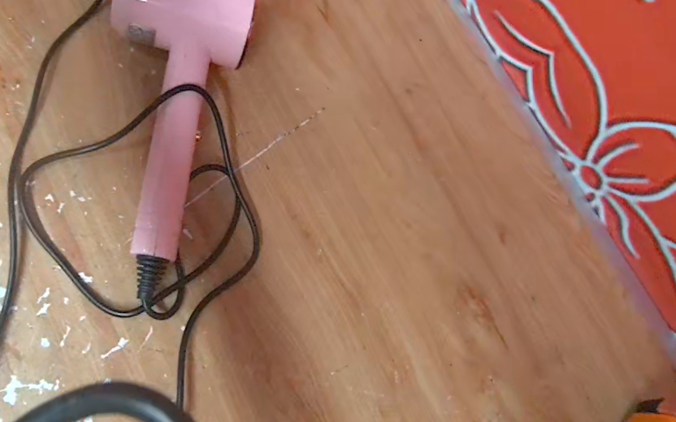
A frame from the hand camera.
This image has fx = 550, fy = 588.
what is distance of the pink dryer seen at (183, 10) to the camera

Around 39.9cm.

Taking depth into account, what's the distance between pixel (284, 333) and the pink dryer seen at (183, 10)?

About 24.9cm.

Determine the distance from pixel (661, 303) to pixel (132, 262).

~50.7cm

